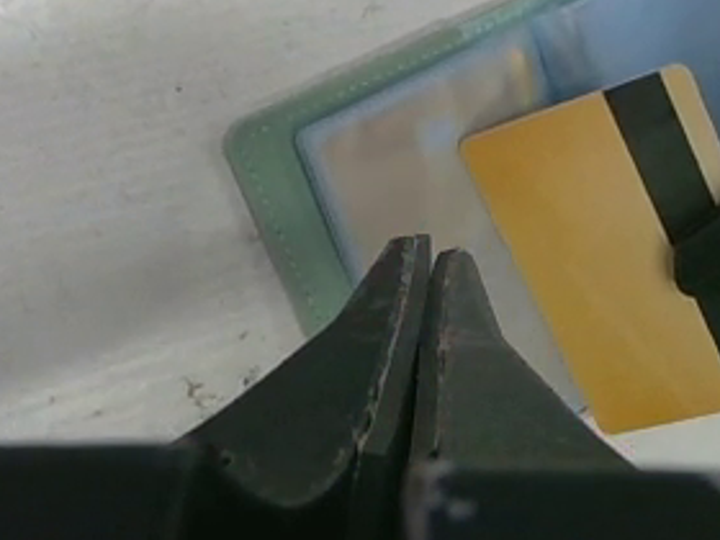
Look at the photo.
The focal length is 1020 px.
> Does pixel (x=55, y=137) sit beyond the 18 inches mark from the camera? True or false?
false
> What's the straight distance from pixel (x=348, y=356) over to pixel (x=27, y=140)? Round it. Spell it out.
five inches
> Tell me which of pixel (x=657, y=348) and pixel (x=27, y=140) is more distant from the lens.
pixel (x=657, y=348)
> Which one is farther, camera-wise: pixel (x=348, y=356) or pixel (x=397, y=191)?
pixel (x=397, y=191)
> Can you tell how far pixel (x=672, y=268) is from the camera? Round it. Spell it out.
nine inches
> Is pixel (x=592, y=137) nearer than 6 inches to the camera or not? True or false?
false
